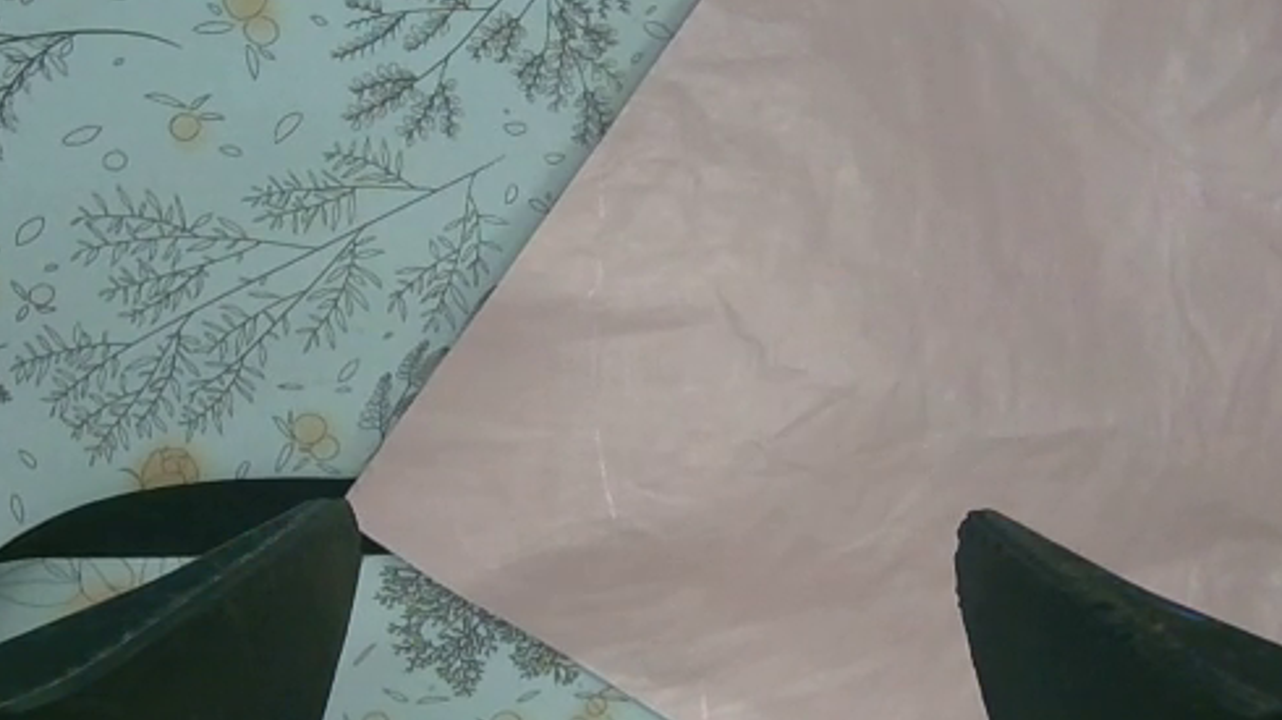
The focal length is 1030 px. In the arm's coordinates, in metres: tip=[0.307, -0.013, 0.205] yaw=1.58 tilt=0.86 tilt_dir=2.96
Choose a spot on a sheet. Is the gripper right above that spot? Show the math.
Sheet: at (1063, 184)
Spot straight below the gripper: (543, 443)
Gap right in the picture ~ 0.185 m
Gap up in the picture ~ 0.088 m
Picture right, in the arm's axes = (cos(yaw), sin(yaw)) = (cos(1.58), sin(1.58)) = (-0.009, 1.000)
Picture up, in the arm's axes = (-sin(yaw), cos(yaw)) = (-1.000, -0.009)
Move = gap right * picture right + gap up * picture up = 0.185 * (-0.009, 1.000) + 0.088 * (-1.000, -0.009) = (-0.090, 0.184) m
Goal = tip + move = (0.307, -0.013) + (-0.090, 0.184) = (0.217, 0.171) m
Length of the move = sqrt((-0.090)**2 + 0.184**2) = 0.205 m
Lined up (within 0.02 m)? 0.205 >= 0.02, so no
